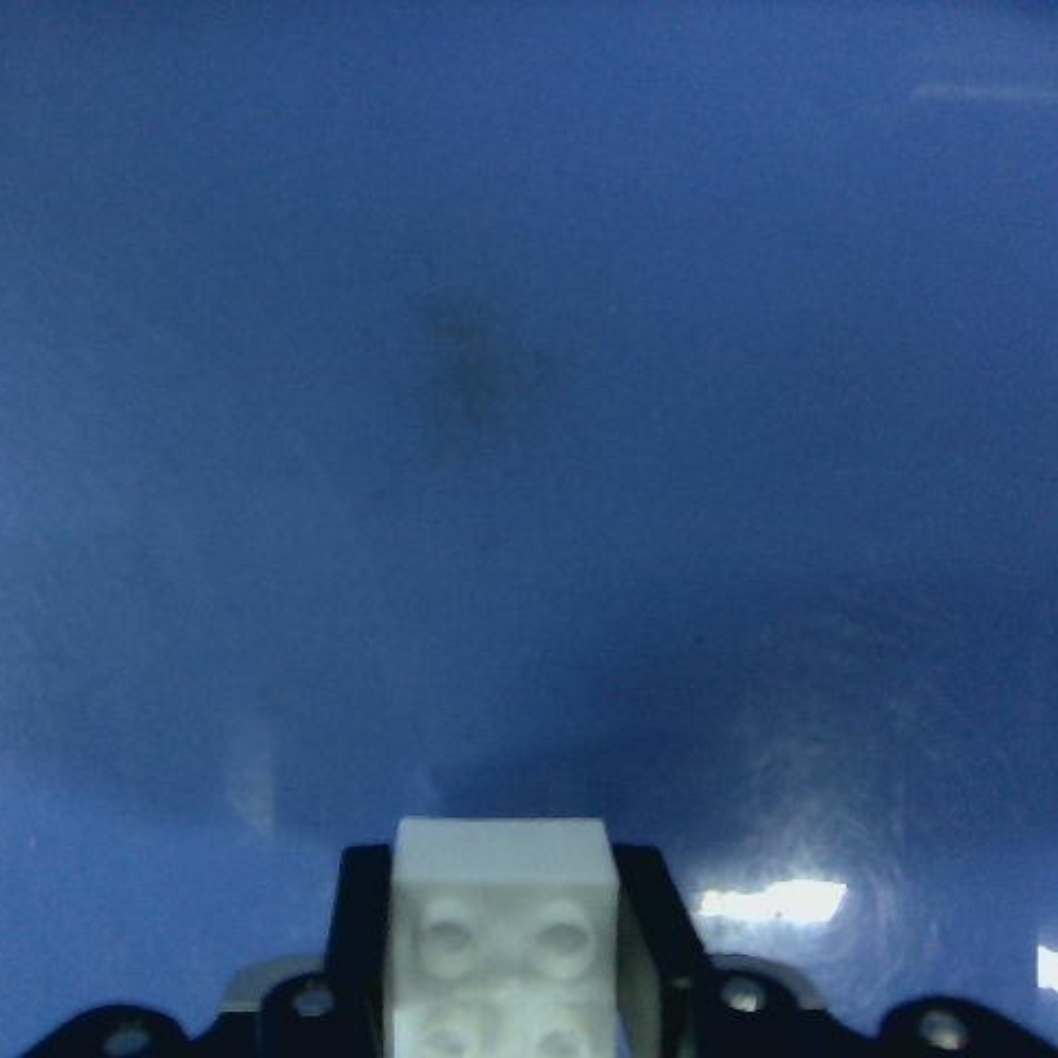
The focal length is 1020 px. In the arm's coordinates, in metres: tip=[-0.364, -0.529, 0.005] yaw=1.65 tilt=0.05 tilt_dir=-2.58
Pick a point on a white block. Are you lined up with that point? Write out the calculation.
White block: at (503, 926)
Going straight down, the gripper lands at: (510, 898)
Gap right in the picture ≈ -0.002 m
Gap up in the picture ≈ 0.002 m
Picture right, in the arm's axes = (cos(yaw), sin(yaw)) = (cos(1.65), sin(1.65)) = (-0.079, 0.997)
Picture up, in the arm's axes = (-sin(yaw), cos(yaw)) = (-0.997, -0.079)
Move = gap right × picture right + gap up × picture up = -0.002 × (-0.079, 0.997) + 0.002 × (-0.997, -0.079) = (-0.002, -0.002) m
Target = tip + move = (-0.364, -0.529) + (-0.002, -0.002) = (-0.366, -0.531) m
Length of the move = √((-0.002)² + (-0.002)²) = 0.003 m
Lined up (within 0.02 m)? 0.003 < 0.02, so yes
